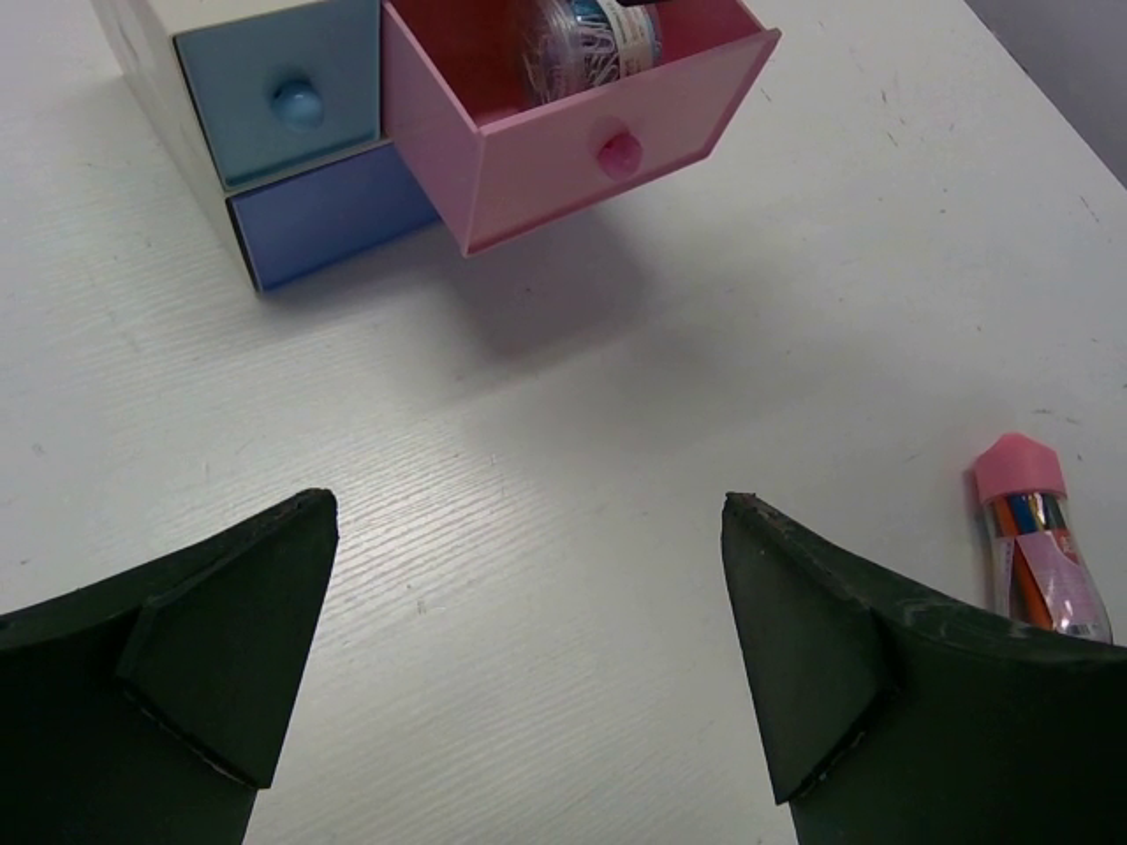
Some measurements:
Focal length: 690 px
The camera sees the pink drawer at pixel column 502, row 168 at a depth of 263 millimeters.
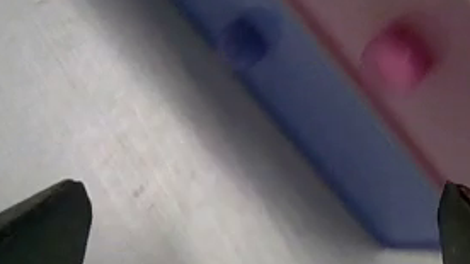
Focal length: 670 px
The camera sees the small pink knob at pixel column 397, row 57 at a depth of 181 millimeters.
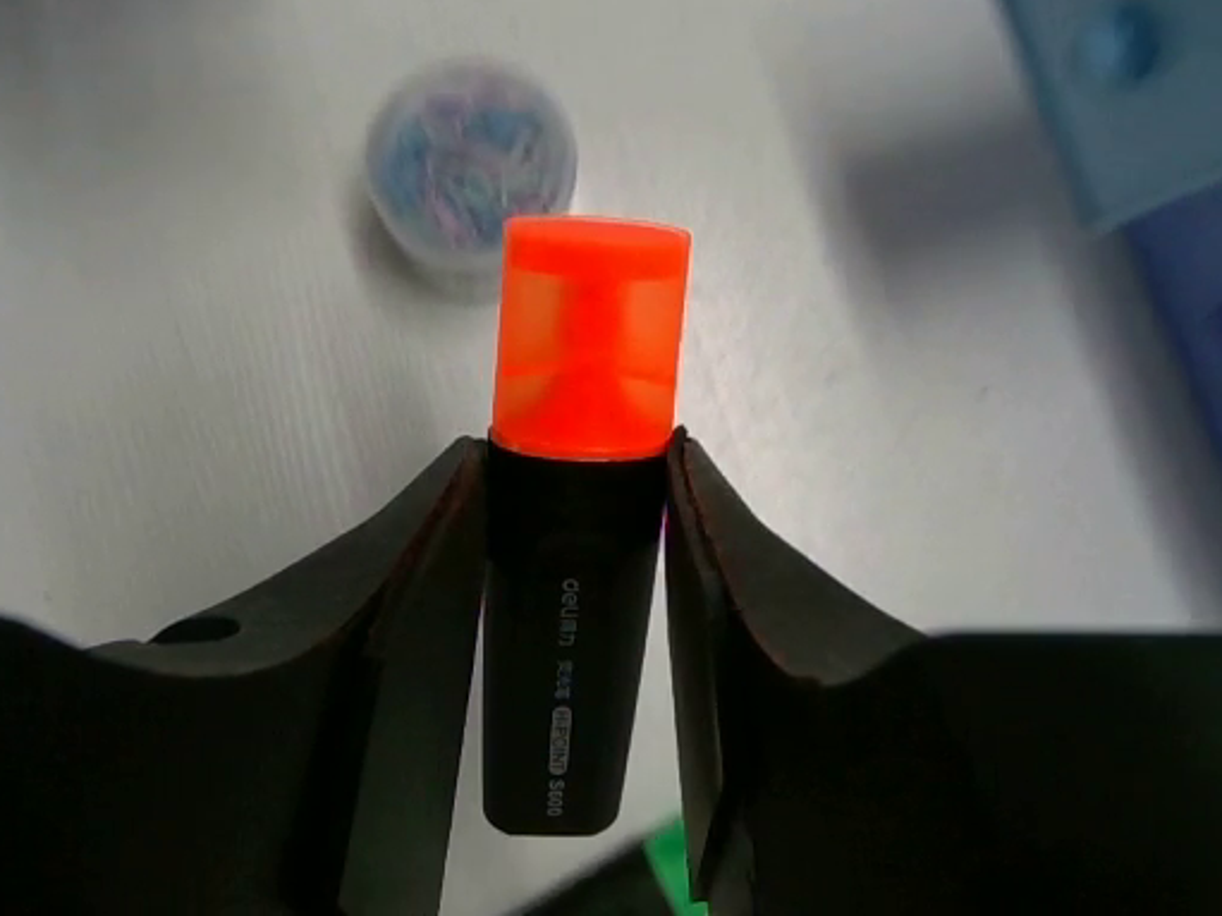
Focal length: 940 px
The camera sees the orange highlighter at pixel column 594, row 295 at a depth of 130 millimeters.
